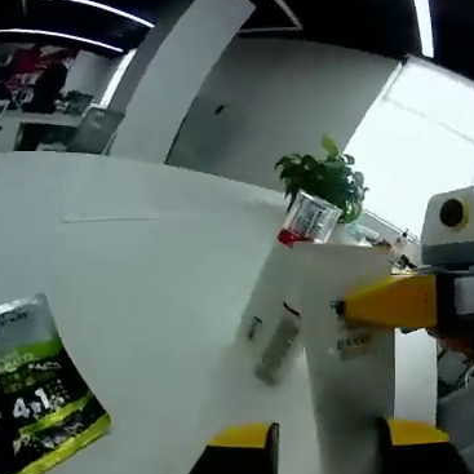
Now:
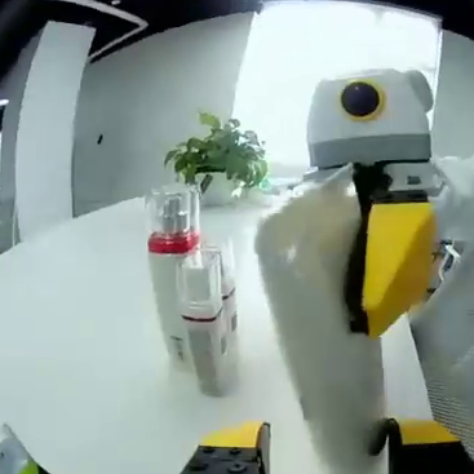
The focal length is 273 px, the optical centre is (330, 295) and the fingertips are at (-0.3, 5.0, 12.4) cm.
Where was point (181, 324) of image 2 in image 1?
[276, 310]
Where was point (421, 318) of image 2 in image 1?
[445, 402]
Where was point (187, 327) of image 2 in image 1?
[282, 314]
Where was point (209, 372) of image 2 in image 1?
[275, 361]
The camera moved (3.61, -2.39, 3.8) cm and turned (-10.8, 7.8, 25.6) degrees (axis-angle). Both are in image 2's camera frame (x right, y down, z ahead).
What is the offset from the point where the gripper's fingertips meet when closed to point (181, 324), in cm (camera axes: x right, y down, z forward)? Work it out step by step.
In image 1: (276, 310)
Lens distortion: too large to triangulate
Depth ≈ 19.9 cm
Right of the camera ≈ -12.2 cm
Down from the camera ≈ 2.4 cm
From the fingertips = (right, down, depth) - fingertips = (-12.2, 2.4, 19.9) - (-0.3, 5.0, 12.4) = (-11.9, -2.6, 7.5) cm
Is that point where the fingertips would close? no
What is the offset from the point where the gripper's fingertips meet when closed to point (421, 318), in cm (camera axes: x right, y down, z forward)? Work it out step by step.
In image 1: (445, 402)
Lens distortion: too large to triangulate
Depth ≈ 33.7 cm
Right of the camera ≈ 11.8 cm
Down from the camera ≈ 2.9 cm
From the fingertips = (right, down, depth) - fingertips = (11.8, 2.9, 33.7) - (-0.3, 5.0, 12.4) = (12.1, -2.1, 21.3) cm
Is that point where the fingertips would close? no
